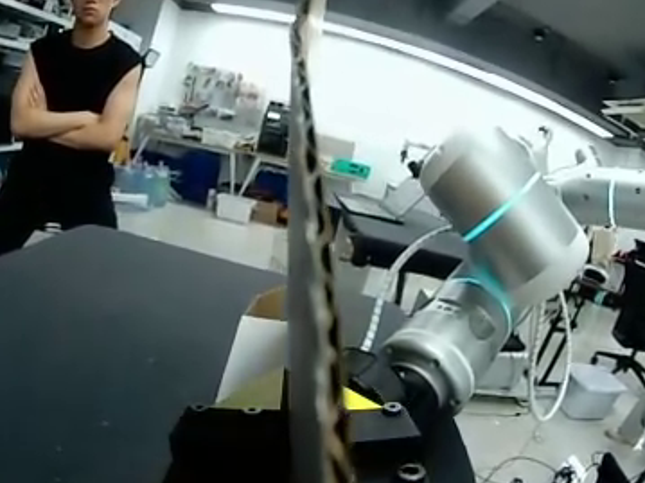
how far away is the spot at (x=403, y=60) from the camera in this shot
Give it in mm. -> 4532 mm
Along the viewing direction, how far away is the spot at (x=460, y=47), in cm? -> 407.6 cm
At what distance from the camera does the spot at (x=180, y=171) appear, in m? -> 4.256 m
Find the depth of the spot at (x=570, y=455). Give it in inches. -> 52.6 in
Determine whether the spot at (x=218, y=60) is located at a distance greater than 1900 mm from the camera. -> yes
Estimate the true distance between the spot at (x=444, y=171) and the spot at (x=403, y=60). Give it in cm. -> 492.0 cm
